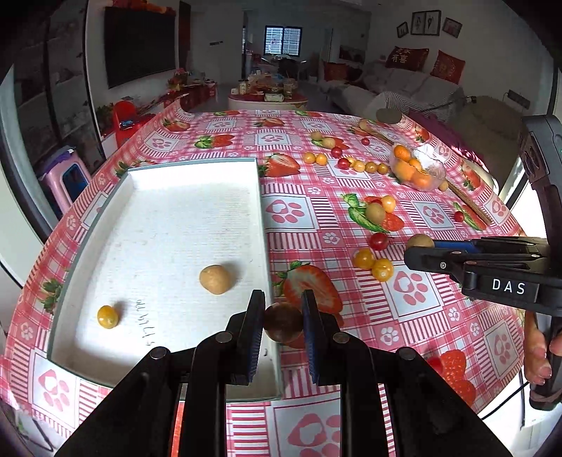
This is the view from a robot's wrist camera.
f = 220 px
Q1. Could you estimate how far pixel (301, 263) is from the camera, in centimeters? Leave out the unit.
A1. 21.7

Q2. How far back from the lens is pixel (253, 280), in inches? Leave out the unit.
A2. 7.7

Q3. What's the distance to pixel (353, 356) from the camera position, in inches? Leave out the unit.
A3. 2.6

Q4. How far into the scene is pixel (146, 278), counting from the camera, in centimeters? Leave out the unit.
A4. 18.2

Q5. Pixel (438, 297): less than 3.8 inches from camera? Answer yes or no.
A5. No.

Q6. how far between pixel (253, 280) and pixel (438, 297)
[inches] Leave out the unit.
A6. 8.1

